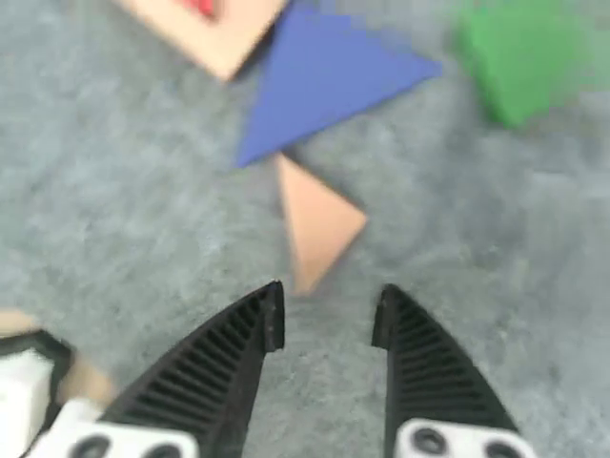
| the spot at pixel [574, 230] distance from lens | 16 cm |
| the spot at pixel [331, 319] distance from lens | 16 cm |
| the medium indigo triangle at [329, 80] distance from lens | 13 cm |
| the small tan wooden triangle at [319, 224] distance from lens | 14 cm |
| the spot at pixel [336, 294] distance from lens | 16 cm |
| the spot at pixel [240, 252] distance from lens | 15 cm |
